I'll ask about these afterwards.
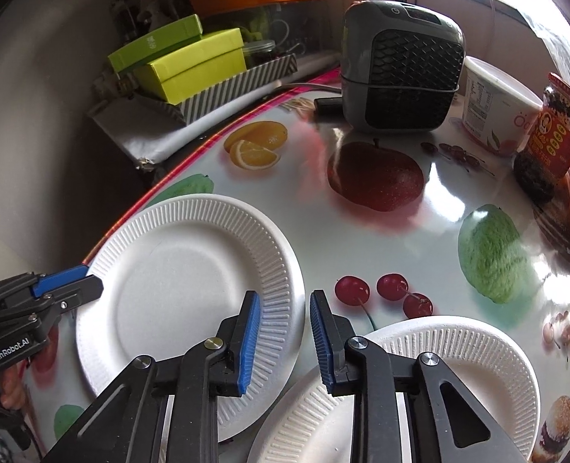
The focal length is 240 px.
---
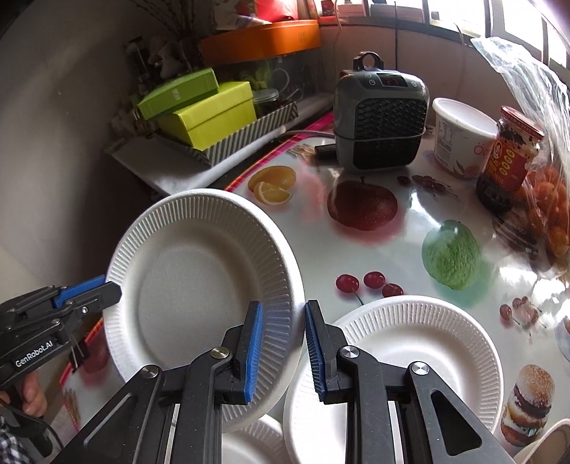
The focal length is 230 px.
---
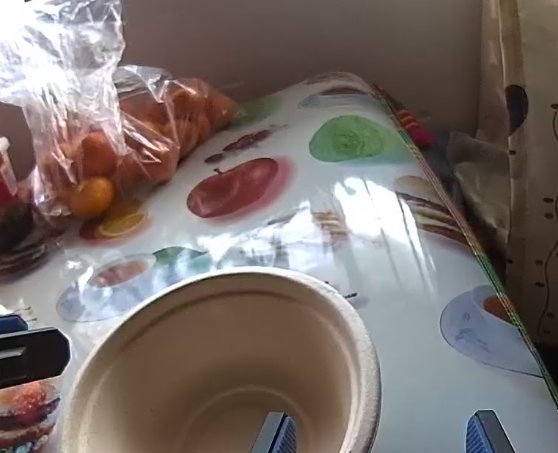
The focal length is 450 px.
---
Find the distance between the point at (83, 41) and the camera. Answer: About 17.0 inches.
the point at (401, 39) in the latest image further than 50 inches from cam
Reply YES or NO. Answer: NO.
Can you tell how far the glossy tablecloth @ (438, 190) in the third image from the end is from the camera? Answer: About 6.5 inches.
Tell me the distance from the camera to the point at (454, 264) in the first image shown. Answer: About 5.1 inches.
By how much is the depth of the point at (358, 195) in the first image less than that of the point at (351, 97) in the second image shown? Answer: 1.2 inches.
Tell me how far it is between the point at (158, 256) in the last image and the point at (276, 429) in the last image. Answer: About 9.4 inches.
